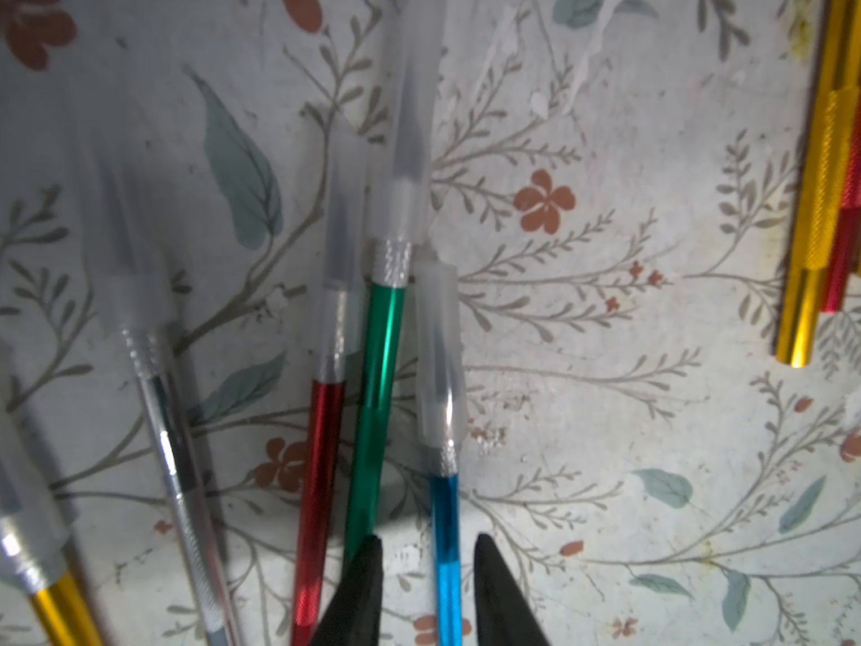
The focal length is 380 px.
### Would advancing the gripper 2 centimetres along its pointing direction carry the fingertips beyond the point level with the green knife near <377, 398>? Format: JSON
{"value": true}

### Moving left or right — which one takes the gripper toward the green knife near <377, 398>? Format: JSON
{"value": "left"}

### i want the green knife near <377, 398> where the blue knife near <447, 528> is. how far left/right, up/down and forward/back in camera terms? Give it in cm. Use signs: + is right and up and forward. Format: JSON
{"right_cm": 1.7, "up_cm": -3.4, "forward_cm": 1.5}

